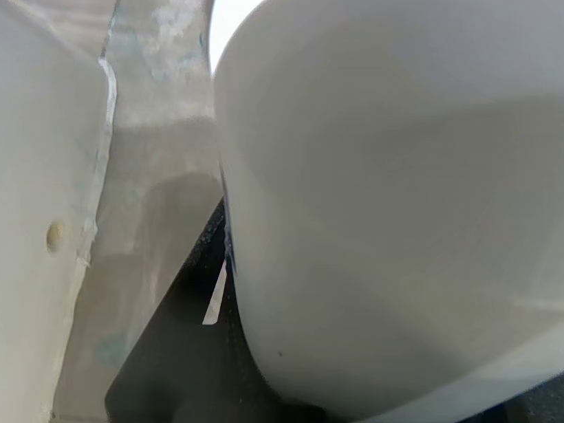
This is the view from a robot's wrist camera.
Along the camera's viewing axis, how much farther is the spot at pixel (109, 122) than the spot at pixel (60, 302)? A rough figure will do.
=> 4 cm.
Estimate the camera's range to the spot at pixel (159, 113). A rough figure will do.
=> 30 cm.
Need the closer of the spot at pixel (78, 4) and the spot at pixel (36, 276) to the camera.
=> The spot at pixel (36, 276).
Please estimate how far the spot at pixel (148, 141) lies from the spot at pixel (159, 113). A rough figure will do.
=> 2 cm.
